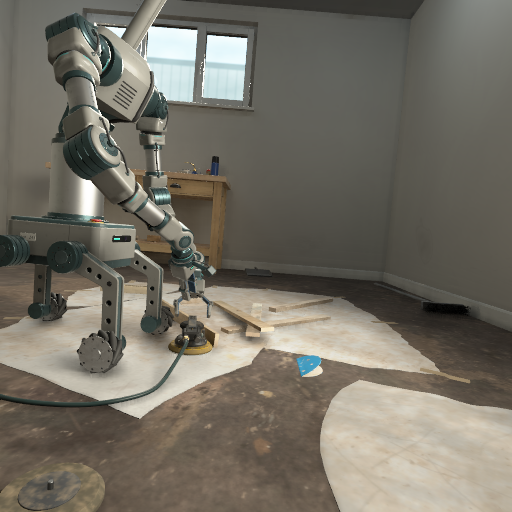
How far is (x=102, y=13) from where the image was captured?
12.632 feet

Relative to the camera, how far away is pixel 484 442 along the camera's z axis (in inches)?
31.14

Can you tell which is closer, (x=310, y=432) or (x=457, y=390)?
(x=310, y=432)

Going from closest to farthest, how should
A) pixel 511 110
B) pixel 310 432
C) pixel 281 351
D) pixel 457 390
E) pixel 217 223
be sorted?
pixel 310 432 → pixel 457 390 → pixel 281 351 → pixel 511 110 → pixel 217 223

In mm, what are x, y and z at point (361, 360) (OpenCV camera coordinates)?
(363, 360, 1271)

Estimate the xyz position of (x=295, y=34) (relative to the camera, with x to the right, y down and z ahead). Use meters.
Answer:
(0.404, -2.268, 3.782)

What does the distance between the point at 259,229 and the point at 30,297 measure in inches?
95.67

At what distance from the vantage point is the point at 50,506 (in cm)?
50.2

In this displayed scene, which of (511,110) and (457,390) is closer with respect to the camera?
(457,390)

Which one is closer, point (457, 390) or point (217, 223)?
point (457, 390)

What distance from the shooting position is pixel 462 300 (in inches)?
94.83

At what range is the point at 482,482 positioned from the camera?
2.146ft

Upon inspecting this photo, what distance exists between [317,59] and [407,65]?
0.914 m

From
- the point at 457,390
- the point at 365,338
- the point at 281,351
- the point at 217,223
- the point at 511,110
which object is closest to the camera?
the point at 457,390

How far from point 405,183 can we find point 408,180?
0.069m

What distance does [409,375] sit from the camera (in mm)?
1168

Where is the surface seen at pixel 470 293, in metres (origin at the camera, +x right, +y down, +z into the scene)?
(1.365, 0.239, 2.350)

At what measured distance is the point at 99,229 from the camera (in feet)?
3.511

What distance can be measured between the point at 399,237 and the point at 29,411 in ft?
11.247

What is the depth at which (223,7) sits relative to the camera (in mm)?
3768

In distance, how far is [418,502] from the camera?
590 millimetres

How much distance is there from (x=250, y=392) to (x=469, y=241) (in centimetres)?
207.4

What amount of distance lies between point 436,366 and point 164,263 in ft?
10.189
